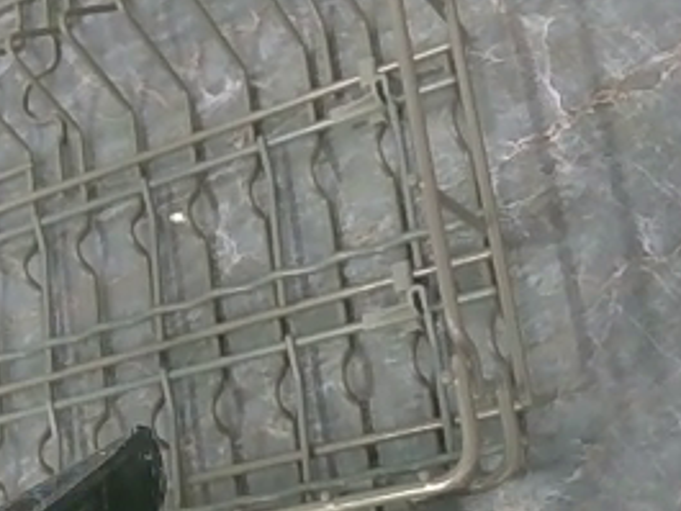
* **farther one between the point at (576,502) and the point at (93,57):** the point at (93,57)
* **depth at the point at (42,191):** 0.473 m
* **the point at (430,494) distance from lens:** 0.266 m
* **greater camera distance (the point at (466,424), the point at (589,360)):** the point at (589,360)
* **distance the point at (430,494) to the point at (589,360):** 0.104 m
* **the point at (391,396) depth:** 0.376 m
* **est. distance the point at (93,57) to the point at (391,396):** 0.221 m
